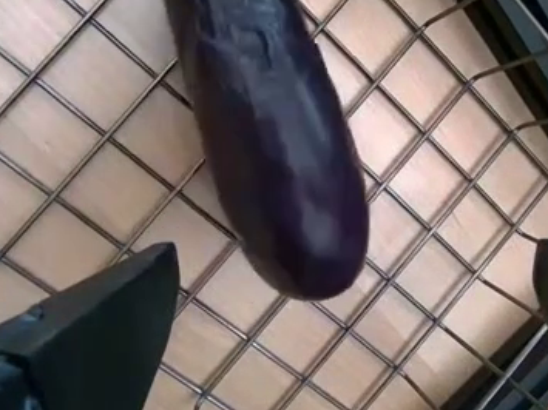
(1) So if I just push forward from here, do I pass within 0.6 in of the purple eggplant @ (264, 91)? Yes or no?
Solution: no
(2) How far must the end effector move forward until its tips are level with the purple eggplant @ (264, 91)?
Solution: Still 43 mm.
